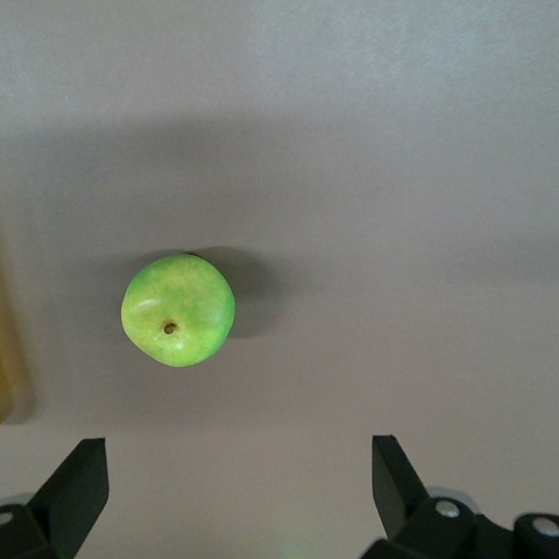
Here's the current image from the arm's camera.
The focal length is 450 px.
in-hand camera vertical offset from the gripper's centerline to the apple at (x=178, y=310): up by 1 inch
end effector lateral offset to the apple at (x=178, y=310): left by 2 inches
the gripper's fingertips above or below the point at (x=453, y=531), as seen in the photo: above
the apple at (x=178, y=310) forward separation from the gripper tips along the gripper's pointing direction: 6 inches
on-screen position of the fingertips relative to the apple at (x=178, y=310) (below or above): below
